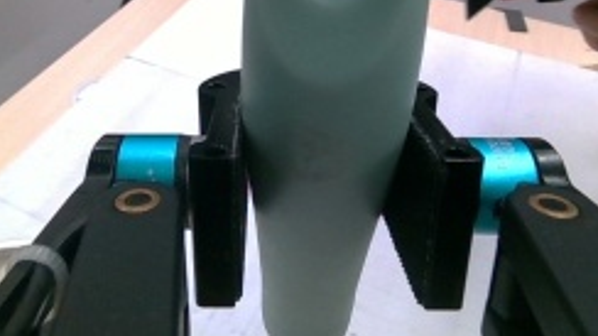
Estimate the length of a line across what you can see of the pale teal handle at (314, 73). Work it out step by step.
True size ≈ 2.6 cm
Opposite edges: (244, 70), (415, 79)
Size in pixels = √((415 - 244)² + (79 - 70)²) = 171 px
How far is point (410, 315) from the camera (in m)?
0.364
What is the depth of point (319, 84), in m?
0.076
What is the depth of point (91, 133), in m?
0.494
